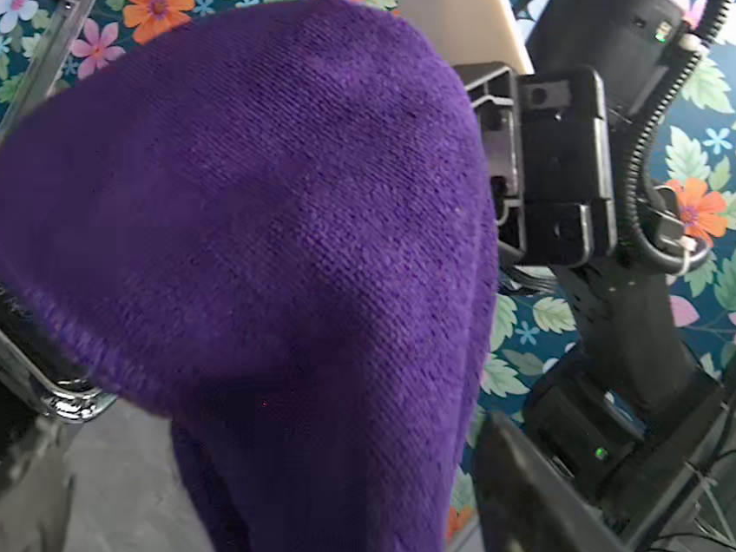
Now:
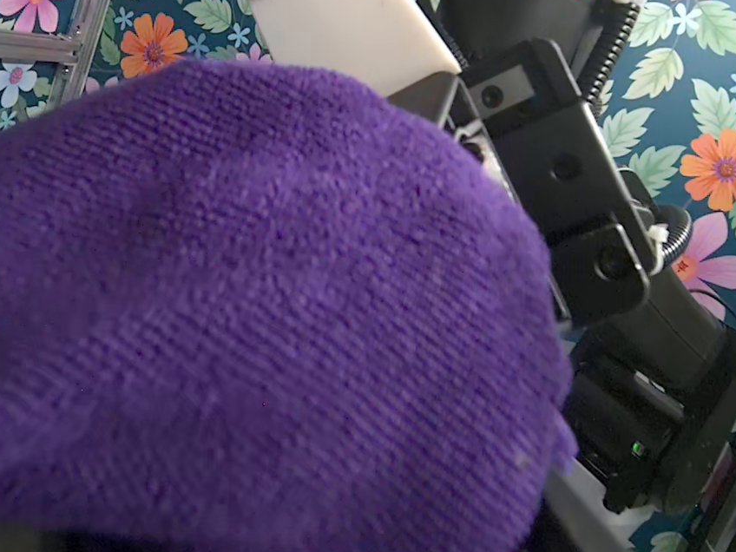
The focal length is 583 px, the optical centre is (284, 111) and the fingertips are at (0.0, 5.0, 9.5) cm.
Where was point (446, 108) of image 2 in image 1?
[484, 80]
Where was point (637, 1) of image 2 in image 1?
[699, 51]
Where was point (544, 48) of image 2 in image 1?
[587, 73]
